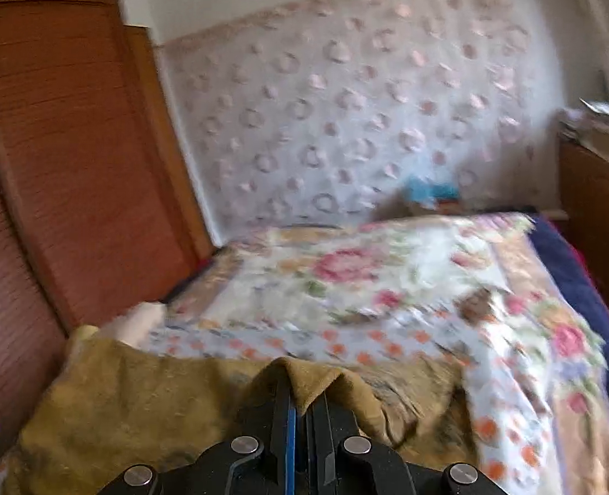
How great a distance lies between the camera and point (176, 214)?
1.431 meters

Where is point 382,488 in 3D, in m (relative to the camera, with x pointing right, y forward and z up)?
(0.016, 0.055, -0.047)

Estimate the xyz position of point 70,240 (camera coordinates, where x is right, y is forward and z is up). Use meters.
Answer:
(-0.720, 0.892, 0.045)

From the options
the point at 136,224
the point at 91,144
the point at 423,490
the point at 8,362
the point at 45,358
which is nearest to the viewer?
the point at 423,490

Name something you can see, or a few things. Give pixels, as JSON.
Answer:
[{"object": "floral bedspread", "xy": [357, 285]}]

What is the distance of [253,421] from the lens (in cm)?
8.1

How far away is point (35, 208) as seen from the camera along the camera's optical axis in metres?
0.772

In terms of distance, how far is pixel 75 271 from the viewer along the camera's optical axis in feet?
2.938

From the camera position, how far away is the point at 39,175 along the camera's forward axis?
78.5 centimetres

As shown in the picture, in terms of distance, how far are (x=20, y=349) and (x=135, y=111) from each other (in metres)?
0.989

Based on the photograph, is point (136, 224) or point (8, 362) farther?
point (136, 224)

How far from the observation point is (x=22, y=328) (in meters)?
0.697

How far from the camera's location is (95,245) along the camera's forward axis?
3.238 ft

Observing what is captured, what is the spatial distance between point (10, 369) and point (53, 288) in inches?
10.89

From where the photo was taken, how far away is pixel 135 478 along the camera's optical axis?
0.055 m

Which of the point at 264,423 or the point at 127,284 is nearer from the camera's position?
the point at 264,423

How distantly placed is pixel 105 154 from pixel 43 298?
55.1 cm

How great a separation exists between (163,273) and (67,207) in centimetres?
50.8
